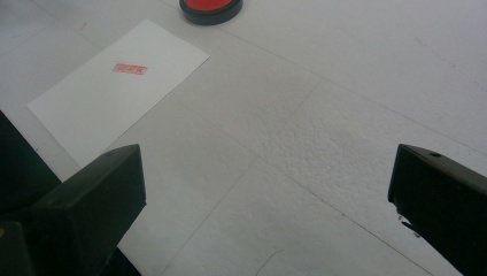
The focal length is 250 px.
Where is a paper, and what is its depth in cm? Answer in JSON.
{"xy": [103, 97], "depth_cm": 23.0}
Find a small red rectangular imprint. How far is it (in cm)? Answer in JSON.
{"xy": [122, 68], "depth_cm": 24.6}
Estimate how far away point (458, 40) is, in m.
0.218
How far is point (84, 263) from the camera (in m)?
0.061
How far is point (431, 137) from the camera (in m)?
0.178
